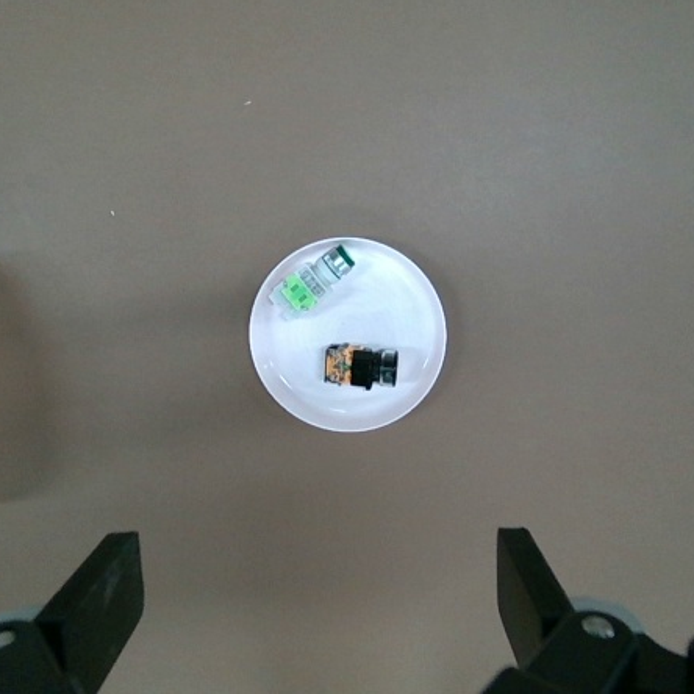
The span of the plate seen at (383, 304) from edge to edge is 7.2 inches.
